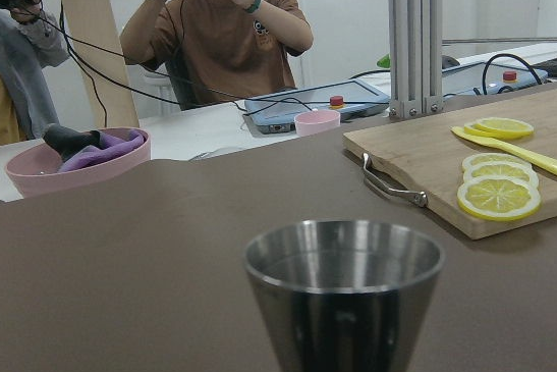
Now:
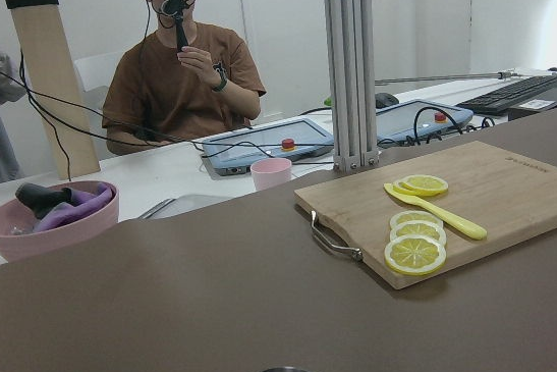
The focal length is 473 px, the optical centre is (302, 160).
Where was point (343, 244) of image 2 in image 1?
[402, 188]
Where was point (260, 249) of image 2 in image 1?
[300, 192]
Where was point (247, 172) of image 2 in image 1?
[292, 130]
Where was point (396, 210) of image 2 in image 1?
[469, 153]
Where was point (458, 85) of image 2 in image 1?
[527, 49]
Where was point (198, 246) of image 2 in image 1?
[229, 187]
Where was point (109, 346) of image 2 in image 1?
[114, 287]
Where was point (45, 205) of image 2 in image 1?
[72, 148]
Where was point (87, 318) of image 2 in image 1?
[94, 256]
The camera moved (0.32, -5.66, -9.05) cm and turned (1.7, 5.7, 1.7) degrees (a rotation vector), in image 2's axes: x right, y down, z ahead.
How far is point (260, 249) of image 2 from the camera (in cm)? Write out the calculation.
Same point in image 1: (300, 192)
Lens distortion: small
Without the rotation = (300, 192) rotated by (-1.7, -5.7, -1.7) degrees = (254, 207)
Shift in y = 207 - 249 = -42 px
Pixels from centre = 207 - 160 = 47 px
Depth = (focal length * move down - pixels from centre * move ahead) / shift = (473 * (-5.66) - 47 * (-9.05)) / (-42) = (-2677.18 - (-425.35)) / (-42) = -2251.83 / (-42) = 53.6 cm
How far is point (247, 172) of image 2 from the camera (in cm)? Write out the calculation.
Same point in image 1: (292, 130)
Lens distortion: small
Without the rotation = (292, 130) rotated by (-1.7, -5.7, -1.7) degrees = (244, 145)
Shift in y = 145 - 172 = -27 px
Pixels from centre = 145 - 160 = -15 px
Depth = (focal length * move down - pixels from centre * move ahead) / shift = (473 * (-5.66) - (-15) * (-9.05)) / (-27) = (-2677.18 - 135.75) / (-27) = -2812.93 / (-27) = 104.2 cm
